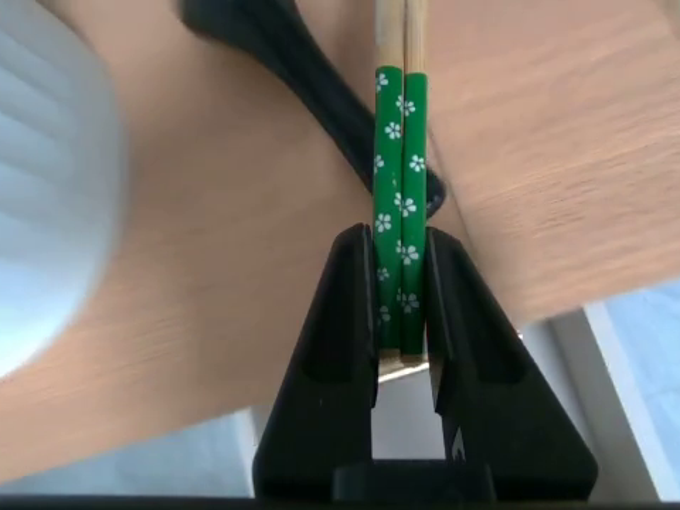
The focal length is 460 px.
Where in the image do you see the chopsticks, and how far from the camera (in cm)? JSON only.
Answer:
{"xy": [401, 169], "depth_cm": 14.6}

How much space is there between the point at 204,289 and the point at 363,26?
0.129 m

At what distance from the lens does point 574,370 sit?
503 mm

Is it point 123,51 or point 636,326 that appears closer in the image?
point 123,51

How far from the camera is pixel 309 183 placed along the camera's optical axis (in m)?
0.190

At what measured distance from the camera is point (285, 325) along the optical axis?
0.594 feet

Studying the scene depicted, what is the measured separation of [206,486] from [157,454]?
0.415ft

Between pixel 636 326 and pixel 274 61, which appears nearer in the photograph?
pixel 274 61

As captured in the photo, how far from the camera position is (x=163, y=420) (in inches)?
7.39

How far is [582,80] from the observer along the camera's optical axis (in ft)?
0.588

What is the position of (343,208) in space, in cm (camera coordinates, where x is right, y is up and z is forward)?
(0.2, 1.8, 18.5)

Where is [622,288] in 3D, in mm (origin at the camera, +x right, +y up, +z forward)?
(104, -12, 165)

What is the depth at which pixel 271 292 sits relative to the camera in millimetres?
184

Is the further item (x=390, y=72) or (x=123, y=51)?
(x=123, y=51)

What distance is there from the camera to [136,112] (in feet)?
0.670

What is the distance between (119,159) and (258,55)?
0.238 feet

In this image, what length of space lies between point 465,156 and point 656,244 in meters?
0.078

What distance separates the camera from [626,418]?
0.398 meters
